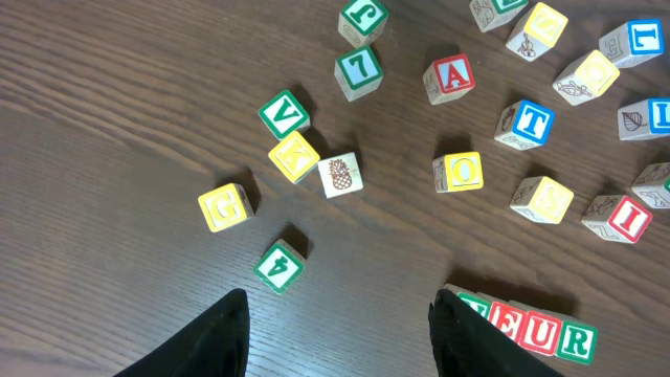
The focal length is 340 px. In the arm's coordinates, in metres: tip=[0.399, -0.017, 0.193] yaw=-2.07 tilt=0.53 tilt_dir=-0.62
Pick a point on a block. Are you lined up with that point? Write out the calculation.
Block: pixel (618, 219)
Spot straight below the gripper: (318, 244)
Gap right in the image: about 0.245 m
Gap up in the image: about 0.024 m
Image right, in the arm's axes = (cos(yaw), sin(yaw)) = (cos(-2.07), sin(-2.07)) = (-0.479, -0.878)
Image up, in the arm's axes = (-sin(yaw), cos(yaw)) = (0.878, -0.479)
Move = gap right * image right + gap up * image up = 0.245 * (-0.479, -0.878) + 0.024 * (0.878, -0.479) = (-0.096, -0.227) m
Target = tip + move = (0.399, -0.017) + (-0.096, -0.227) = (0.303, -0.244) m
Length of the move = sqrt((-0.096)^2 + (-0.227)^2) = 0.246 m
Lined up (within 0.02 m)? 0.246 >= 0.02, so no
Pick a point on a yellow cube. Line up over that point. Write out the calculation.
Yellow cube: pixel (294, 156)
Spot straight below the gripper: (318, 244)
Gap right in the image: about -0.020 m
Gap up in the image: about 0.071 m
Image right, in the arm's axes = (cos(yaw), sin(yaw)) = (cos(-2.07), sin(-2.07)) = (-0.479, -0.878)
Image up, in the arm's axes = (-sin(yaw), cos(yaw)) = (0.878, -0.479)
Move = gap right * image right + gap up * image up = -0.020 * (-0.479, -0.878) + 0.071 * (0.878, -0.479) = (0.072, -0.016) m
Target = tip + move = (0.399, -0.017) + (0.072, -0.016) = (0.471, -0.033) m
Length of the move = sqrt(0.072^2 + (-0.016)^2) = 0.074 m
Lined up before the move (within 0.02 m)? 0.074 >= 0.02, so no
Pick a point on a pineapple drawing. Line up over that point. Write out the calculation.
Pineapple drawing: pixel (340, 176)
Spot straight below the gripper: (318, 244)
Gap right in the image: about 0.016 m
Gap up in the image: about 0.057 m
Image right, in the arm's axes = (cos(yaw), sin(yaw)) = (cos(-2.07), sin(-2.07)) = (-0.479, -0.878)
Image up, in the arm's axes = (-sin(yaw), cos(yaw)) = (0.878, -0.479)
Move = gap right * image right + gap up * image up = 0.016 * (-0.479, -0.878) + 0.057 * (0.878, -0.479) = (0.042, -0.041) m
Target = tip + move = (0.399, -0.017) + (0.042, -0.041) = (0.441, -0.058) m
Length of the move = sqrt(0.042^2 + (-0.041)^2) = 0.059 m
Lined up before the move (within 0.02 m)? 0.059 >= 0.02, so no
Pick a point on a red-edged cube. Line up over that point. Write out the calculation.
Red-edged cube: pixel (542, 326)
Spot straight below the gripper: (318, 244)
Gap right in the image: about 0.179 m
Gap up in the image: about -0.062 m
Image right, in the arm's axes = (cos(yaw), sin(yaw)) = (cos(-2.07), sin(-2.07)) = (-0.479, -0.878)
Image up, in the arm's axes = (-sin(yaw), cos(yaw)) = (0.878, -0.479)
Move = gap right * image right + gap up * image up = 0.179 * (-0.479, -0.878) + (-0.062) * (0.878, -0.479) = (-0.140, -0.127) m
Target = tip + move = (0.399, -0.017) + (-0.140, -0.127) = (0.259, -0.144) m
Length of the move = sqrt((-0.140)^2 + (-0.127)^2) = 0.189 m
Lined up before the move (within 0.02 m)? 0.189 >= 0.02, so no
